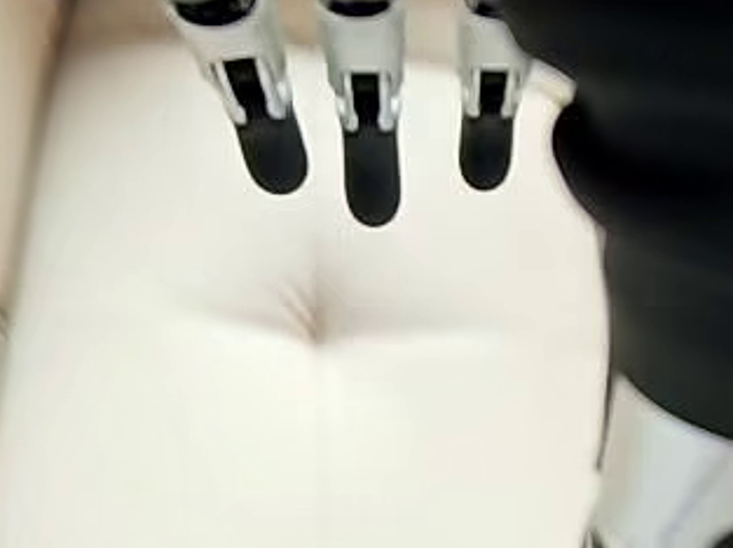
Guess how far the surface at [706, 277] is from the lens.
2 in.
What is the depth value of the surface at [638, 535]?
3 in.
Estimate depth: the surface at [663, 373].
3 in.
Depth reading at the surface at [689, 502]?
3 in.
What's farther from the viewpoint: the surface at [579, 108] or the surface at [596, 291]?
The surface at [596, 291].
